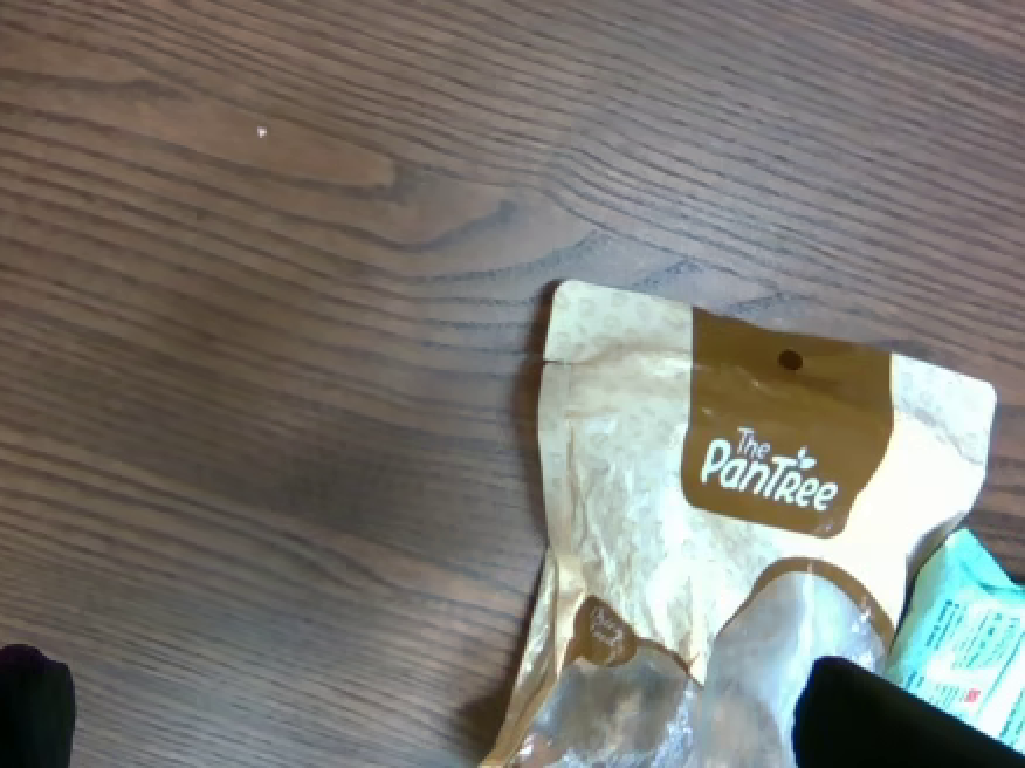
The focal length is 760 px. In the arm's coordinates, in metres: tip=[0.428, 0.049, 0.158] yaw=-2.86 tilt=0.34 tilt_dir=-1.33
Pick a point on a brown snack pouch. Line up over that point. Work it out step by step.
Brown snack pouch: pixel (766, 455)
Where the gripper would land: (416, 467)
Error right in the picture ~ 0.105 m
Error up in the picture ~ 0.009 m
Picture right, in the arm's axes = (cos(yaw), sin(yaw)) = (cos(-2.86), sin(-2.86)) = (-0.961, -0.278)
Picture up, in the arm's axes = (-sin(yaw), cos(yaw)) = (0.278, -0.961)
Move = error right * picture right + error up * picture up = 0.105 * (-0.961, -0.278) + 0.009 * (0.278, -0.961) = (-0.098, -0.038) m
Goal = tip + move = (0.428, 0.049) + (-0.098, -0.038) = (0.330, 0.011) m
Distance to move = sqrt((-0.098)**2 + (-0.038)**2) = 0.105 m
Lined up before the move (within 0.02 m)? 0.105 >= 0.02, so no
